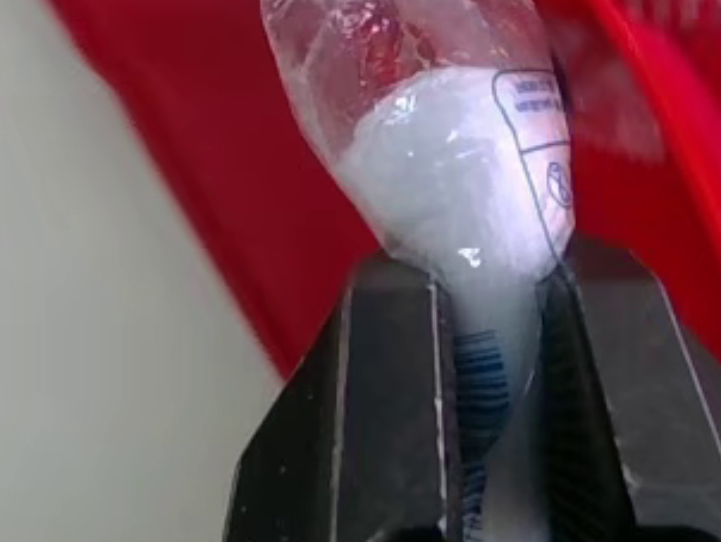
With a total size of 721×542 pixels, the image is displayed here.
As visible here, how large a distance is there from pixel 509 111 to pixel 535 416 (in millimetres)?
28

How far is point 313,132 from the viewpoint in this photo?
0.294ft

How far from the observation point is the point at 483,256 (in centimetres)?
8.1

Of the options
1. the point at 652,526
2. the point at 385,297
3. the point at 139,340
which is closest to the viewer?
the point at 652,526

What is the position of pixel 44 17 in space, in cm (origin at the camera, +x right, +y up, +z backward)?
(-4.1, 3.3, -11.9)

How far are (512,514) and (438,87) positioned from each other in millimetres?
39

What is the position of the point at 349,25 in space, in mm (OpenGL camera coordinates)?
(-1, 24, -88)

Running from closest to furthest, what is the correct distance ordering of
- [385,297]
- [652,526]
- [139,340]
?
[652,526], [385,297], [139,340]

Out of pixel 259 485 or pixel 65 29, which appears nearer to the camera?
pixel 259 485

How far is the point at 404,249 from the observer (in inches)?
3.32

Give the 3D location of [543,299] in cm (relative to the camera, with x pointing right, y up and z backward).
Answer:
(1.6, -0.2, -8.1)

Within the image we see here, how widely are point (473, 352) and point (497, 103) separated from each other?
2.3 centimetres

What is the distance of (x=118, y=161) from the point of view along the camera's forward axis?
11.7 centimetres

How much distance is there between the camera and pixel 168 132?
118 millimetres

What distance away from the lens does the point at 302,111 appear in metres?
0.09

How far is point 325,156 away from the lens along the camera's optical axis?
0.09 meters

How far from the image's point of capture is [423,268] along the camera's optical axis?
0.273 ft

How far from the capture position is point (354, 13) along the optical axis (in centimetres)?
8.8

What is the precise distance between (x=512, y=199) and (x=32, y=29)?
0.07m

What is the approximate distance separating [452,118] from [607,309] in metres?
0.02

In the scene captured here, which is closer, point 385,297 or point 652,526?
point 652,526

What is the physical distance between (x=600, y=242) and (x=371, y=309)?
0.082 feet

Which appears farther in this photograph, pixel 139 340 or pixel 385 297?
pixel 139 340
